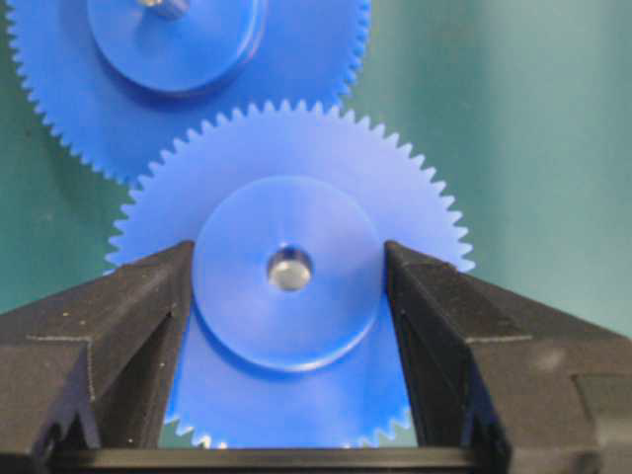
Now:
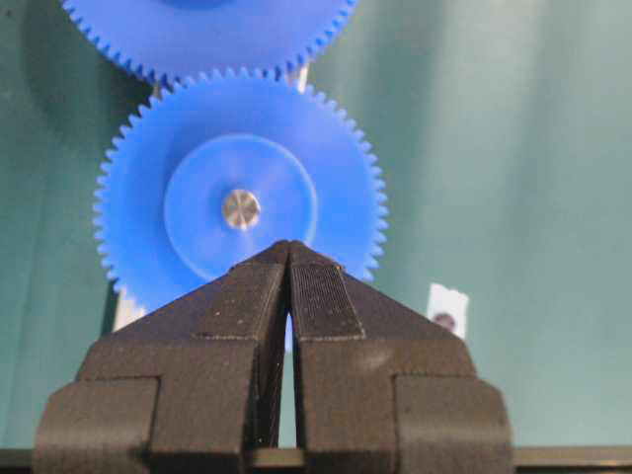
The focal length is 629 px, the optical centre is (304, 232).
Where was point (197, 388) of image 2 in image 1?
on the gripper
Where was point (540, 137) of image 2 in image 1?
[608, 33]
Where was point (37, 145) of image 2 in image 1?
[19, 210]
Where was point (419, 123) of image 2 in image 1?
[445, 61]
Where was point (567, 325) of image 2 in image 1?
out of view
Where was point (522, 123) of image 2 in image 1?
[581, 21]
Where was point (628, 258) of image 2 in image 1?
out of view
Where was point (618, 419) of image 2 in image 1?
out of view
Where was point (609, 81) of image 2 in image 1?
out of view
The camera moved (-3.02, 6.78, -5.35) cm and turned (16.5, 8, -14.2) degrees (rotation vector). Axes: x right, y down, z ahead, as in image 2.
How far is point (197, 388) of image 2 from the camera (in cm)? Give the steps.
Match in image 1: it moves with the camera, so can't triangulate
Estimated depth: about 7.4 cm
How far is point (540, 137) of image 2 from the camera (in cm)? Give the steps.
Match in image 1: (608, 33)
Lens distortion: small
With the camera's turn undone = (608, 33) rotated by (-16.5, -8, 14.2) degrees = (513, 287)
Disparity in y = 287 - 137 = 150 px
Pixels from centre = 287 - 232 = 55 px
Depth = (focal length * move down - pixels from centre * move ahead) / disparity = (629 * 6.78 - 55 * (-5.35)) / 150 = (4264.62 - (-294.25)) / 150 = 4558.87 / 150 = 30.4 cm
